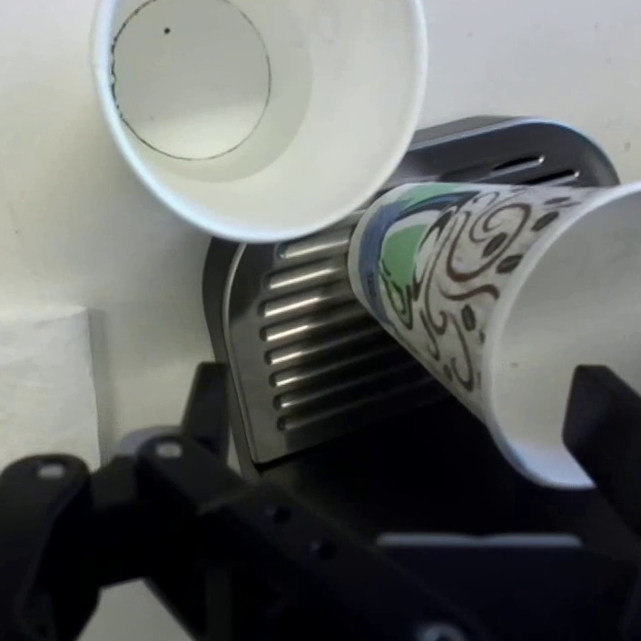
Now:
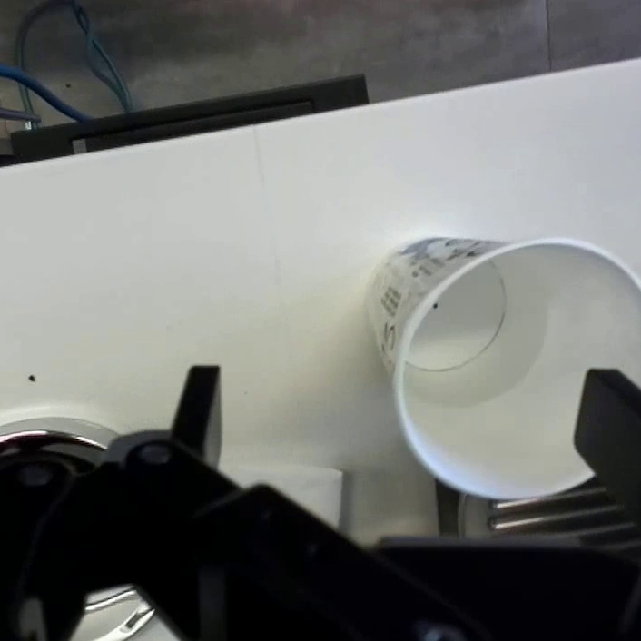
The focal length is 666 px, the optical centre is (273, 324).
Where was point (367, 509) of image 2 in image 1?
[127, 355]
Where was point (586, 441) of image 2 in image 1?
on the gripper
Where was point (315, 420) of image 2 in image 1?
[46, 250]
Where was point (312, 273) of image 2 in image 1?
[6, 52]
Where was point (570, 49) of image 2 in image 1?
out of view
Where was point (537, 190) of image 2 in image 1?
out of view
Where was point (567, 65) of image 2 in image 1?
out of view
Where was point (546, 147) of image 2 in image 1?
out of view
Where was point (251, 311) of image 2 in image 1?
out of view
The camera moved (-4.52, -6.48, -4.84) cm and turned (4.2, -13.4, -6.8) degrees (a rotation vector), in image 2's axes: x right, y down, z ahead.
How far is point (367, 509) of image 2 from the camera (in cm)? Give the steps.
Same point in image 1: (127, 355)
Lens distortion: small
With the camera's turn undone = (127, 355) rotated by (-4.2, 13.4, 6.8) degrees = (279, 395)
Disparity in y = 395 - 509 = -114 px
Pixels from centre = 395 - 324 = 71 px
Depth = (focal length · move down - pixels from centre · move ahead) / disparity = (666 · (-6.48) - 71 · (-4.84)) / (-114) = (-4315.68 - (-343.64)) / (-114) = -3972.04 / (-114) = 34.8 cm
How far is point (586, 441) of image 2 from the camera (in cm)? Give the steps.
Same point in image 1: it moves with the camera, so can't triangulate
Depth ≈ 15.7 cm
